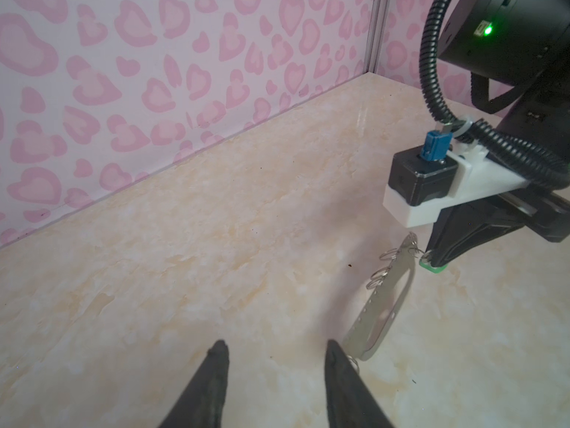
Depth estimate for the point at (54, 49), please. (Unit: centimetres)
36.1 cm or so.
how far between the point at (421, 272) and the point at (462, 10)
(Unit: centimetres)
Around 28.1 cm, point to point.
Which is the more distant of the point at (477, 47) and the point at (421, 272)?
The point at (421, 272) is further.
